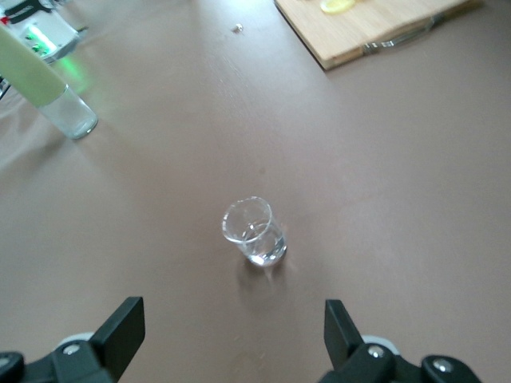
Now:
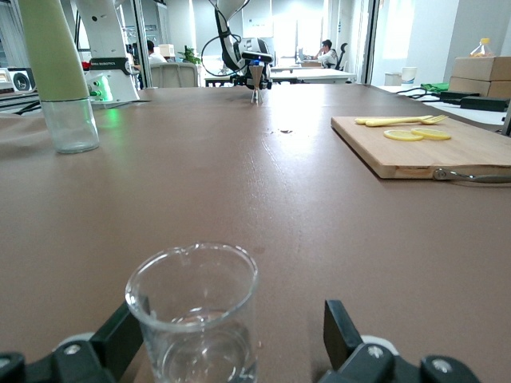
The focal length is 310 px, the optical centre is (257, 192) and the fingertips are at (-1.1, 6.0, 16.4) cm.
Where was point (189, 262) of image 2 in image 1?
[238, 209]
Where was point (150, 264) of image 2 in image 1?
[225, 217]
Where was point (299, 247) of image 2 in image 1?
[285, 160]
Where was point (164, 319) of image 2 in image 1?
[240, 235]
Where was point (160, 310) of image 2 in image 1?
[236, 232]
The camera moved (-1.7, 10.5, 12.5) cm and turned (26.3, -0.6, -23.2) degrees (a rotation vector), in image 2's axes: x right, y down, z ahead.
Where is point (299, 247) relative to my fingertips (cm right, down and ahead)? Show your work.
In image 1: (285, 160)
Lens distortion: small
With the camera's turn undone = (285, 160) rotated by (-26.3, 0.6, 23.2) degrees = (271, 319)
Shift in y = 319 - 247 = 72 px
Pixels from centre = 319 - 192 = 127 px
Depth = (focal length * move down - pixels from centre * move ahead) / shift = (310 * 10.5 - 127 * 12.5) / 72 = (3255 - 1587.5) / 72 = 1667.5 / 72 = 23.2 cm
Right of the camera = (x - centre x) * depth / focal length = (299 - 257) * 23.2 / 310 = 3.1 cm
Down from the camera = (y - centre y) * depth / focal length = (247 - 192) * 23.2 / 310 = 4.1 cm
Offset = (right, down, depth) - fingertips = (3.1, 4.1, 23.2) - (-1.1, 6.0, 16.4) = (4.2, -1.9, 6.8) cm
Is that point where the fingertips would close? no
